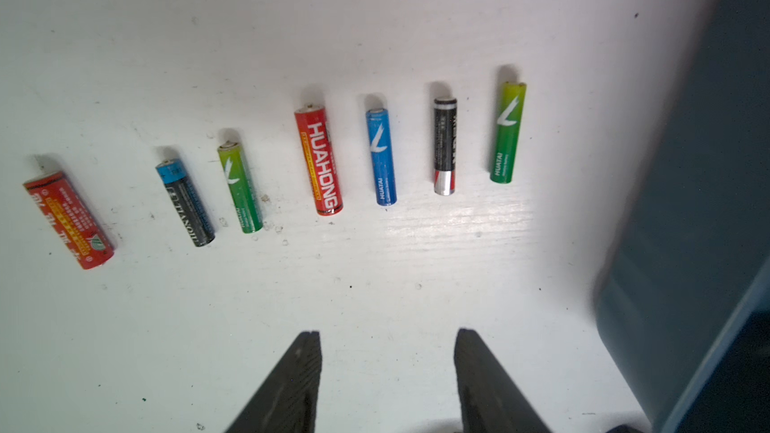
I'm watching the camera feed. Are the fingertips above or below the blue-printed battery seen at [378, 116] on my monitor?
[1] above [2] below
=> [2] below
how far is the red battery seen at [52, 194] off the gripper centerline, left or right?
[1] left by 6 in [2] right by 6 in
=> [1] left by 6 in
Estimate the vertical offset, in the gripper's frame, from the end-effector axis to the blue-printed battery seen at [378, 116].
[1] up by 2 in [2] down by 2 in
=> [1] up by 2 in
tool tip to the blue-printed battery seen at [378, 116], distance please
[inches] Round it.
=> 3 in.
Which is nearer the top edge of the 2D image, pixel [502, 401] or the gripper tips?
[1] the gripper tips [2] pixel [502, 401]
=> [1] the gripper tips
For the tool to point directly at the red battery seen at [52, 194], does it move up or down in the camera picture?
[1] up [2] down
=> [1] up
